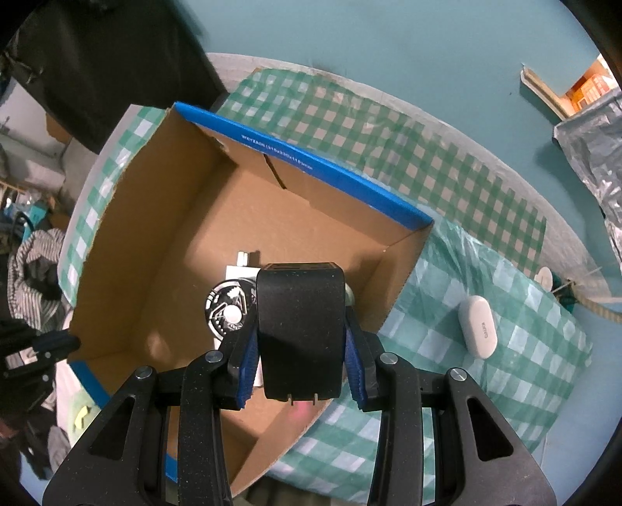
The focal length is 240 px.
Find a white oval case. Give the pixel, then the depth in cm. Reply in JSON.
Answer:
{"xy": [478, 327], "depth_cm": 18.9}

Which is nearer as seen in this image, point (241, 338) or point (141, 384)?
point (141, 384)

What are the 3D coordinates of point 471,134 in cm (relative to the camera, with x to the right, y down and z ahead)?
(48.0, -33.1, 49.1)

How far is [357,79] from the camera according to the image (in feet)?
1.842

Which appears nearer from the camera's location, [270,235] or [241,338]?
[241,338]

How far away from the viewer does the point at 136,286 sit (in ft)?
0.775

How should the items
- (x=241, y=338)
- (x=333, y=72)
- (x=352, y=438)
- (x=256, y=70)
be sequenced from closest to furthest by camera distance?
(x=241, y=338) → (x=352, y=438) → (x=333, y=72) → (x=256, y=70)

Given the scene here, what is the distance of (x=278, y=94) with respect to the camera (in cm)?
65.4

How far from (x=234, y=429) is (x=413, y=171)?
667 mm

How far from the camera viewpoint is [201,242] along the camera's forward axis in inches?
10.27

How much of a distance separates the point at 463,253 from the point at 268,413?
0.937 feet

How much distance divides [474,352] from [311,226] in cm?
22.5

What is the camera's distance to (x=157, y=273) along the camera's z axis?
0.263 metres

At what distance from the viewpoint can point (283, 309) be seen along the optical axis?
102 mm

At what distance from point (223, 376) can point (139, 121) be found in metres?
0.444

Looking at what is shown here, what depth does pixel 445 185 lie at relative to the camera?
560 mm

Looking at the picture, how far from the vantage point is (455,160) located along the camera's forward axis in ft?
1.800

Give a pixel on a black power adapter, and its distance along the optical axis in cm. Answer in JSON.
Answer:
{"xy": [301, 327], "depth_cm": 10.2}

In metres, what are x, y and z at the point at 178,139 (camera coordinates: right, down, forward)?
(-0.118, -0.108, 0.192)
